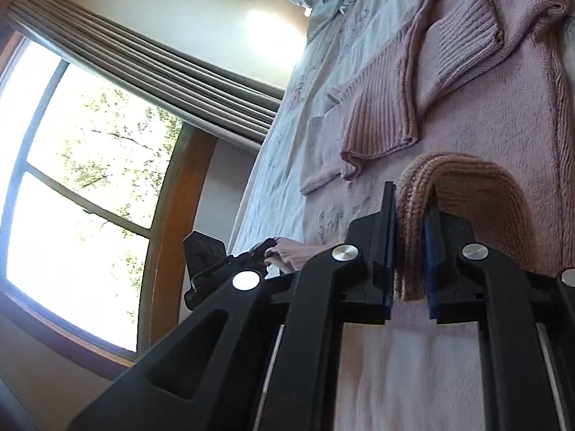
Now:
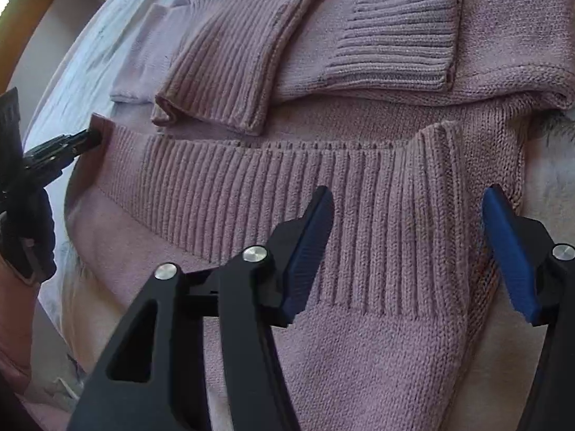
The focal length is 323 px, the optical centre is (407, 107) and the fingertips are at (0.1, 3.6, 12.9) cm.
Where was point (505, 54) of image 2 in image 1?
[521, 7]
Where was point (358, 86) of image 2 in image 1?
[458, 75]
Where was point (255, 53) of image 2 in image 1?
[395, 95]
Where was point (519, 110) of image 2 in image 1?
[540, 29]
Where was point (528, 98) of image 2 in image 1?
[542, 20]
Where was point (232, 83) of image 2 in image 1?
[389, 121]
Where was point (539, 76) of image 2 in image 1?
[538, 4]
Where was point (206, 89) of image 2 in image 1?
[374, 134]
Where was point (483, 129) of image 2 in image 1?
[527, 52]
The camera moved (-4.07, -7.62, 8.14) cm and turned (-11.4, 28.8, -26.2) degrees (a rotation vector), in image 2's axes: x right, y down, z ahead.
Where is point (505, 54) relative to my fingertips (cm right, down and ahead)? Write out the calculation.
Same point in image 1: (521, 7)
Lens distortion: too large to triangulate
Depth by eye ≈ 15.6 cm
Right of the camera ≈ 4.9 cm
Down from the camera ≈ -2.7 cm
From the fingertips = (right, down, depth) − fingertips = (4.9, -2.7, 15.6) − (0.1, 3.6, 12.9) = (4.8, -6.3, 2.7) cm
Between the fingers? no
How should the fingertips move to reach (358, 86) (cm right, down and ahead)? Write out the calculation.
Same point in image 1: (458, 75)
Lens distortion: small
Corrected for the turn = (458, 75) rotated by (11.4, -28.8, 26.2) degrees = (321, -4)
Disparity in y = -4 − 86 = -90 px
Pixels from centre = -4 − 107 = -111 px
Depth = (focal length × move down − pixels from centre × move ahead) / disparity = (323 × (-7.62) − (-111) × 8.14) / (-90) = (-2461.26 − (-903.54)) / (-90) = -1557.72 / (-90) = 17.3 cm
Right of the camera = (x − centre x) × depth / focal length = (358 − 407) × 17.3 / 323 = -2.6 cm
Down from the camera = (y − centre y) × depth / focal length = (86 − 107) × 17.3 / 323 = -1.1 cm
From the fingertips = (right, down, depth) − fingertips = (-2.6, -1.1, 17.3) − (0.1, 3.6, 12.9) = (-2.7, -4.7, 4.4) cm
Between the fingers? no
